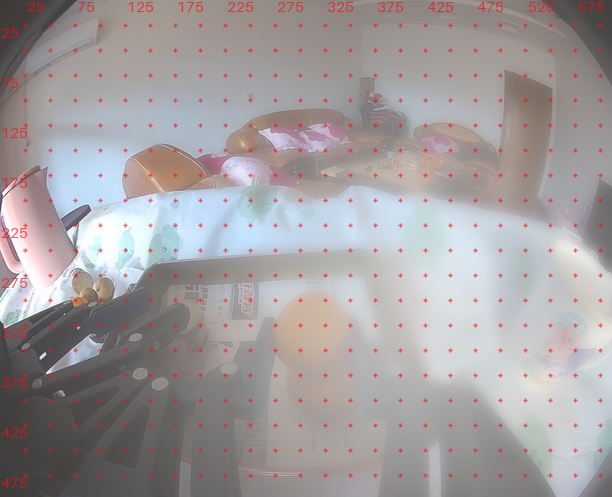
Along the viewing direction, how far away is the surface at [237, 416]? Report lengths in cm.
6

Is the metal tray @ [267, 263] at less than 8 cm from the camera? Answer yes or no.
no

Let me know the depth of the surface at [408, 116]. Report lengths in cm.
325

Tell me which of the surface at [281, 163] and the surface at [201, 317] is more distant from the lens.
surface at [281, 163]

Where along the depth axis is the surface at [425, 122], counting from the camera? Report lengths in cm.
312

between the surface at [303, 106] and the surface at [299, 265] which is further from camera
surface at [303, 106]

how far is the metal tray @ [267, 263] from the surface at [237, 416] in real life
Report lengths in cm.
14

